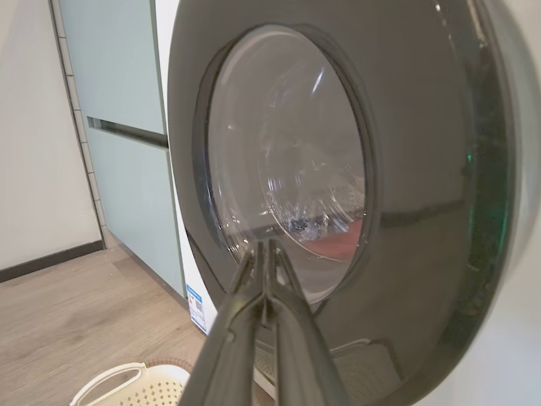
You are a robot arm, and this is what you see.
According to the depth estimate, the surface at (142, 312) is 786 millimetres from the camera.
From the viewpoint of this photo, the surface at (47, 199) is 933 millimetres away.
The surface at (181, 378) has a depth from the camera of 484 millimetres.
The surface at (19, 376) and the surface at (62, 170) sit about 632 millimetres from each other.
